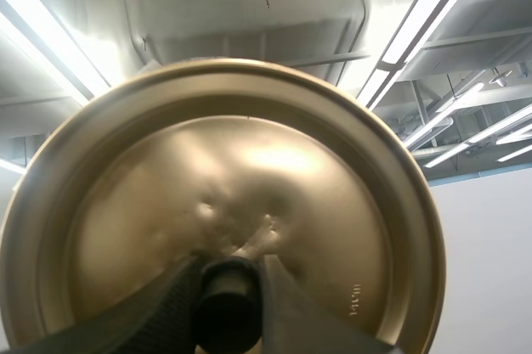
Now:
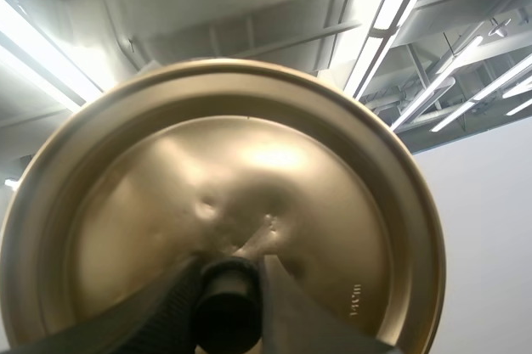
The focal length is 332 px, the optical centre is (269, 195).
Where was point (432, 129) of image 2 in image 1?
[426, 165]
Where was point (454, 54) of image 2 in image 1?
[455, 96]
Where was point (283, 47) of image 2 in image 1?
[292, 66]
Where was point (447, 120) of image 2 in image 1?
[441, 158]
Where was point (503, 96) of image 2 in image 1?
[497, 142]
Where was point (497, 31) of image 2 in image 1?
[498, 81]
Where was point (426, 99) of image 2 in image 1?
[423, 135]
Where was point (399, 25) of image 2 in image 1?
[406, 61]
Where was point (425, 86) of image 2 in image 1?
[424, 122]
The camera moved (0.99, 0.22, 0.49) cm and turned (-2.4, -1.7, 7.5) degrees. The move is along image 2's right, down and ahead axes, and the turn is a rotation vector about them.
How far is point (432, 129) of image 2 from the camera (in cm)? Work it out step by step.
Same point in image 1: (426, 165)
Lens distortion: small
With the camera's turn undone = (426, 165) rotated by (2.4, 1.7, -7.5) degrees = (433, 129)
Shift in x = 433 - 432 = 1 px, too small to triangulate
Depth by eye ≈ 415.6 cm
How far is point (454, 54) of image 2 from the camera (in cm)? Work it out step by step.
Same point in image 1: (455, 96)
Lens distortion: small
With the camera's turn undone = (455, 96) rotated by (2.4, 1.7, -7.5) degrees = (455, 54)
Shift in x = 455 - 454 = 1 px, too small to triangulate
Depth by eye ≈ 289.6 cm
